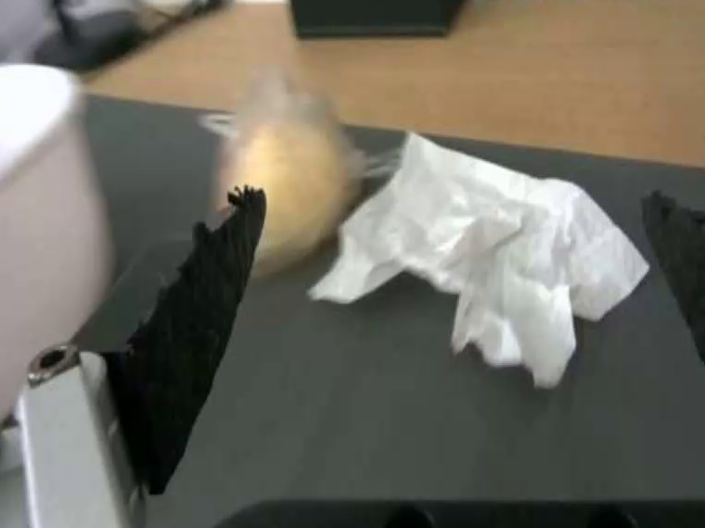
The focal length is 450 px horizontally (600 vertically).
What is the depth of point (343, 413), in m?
0.20
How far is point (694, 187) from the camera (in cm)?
27.2
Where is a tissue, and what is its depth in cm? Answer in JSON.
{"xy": [531, 255], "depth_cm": 22.5}
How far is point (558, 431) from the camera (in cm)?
18.7
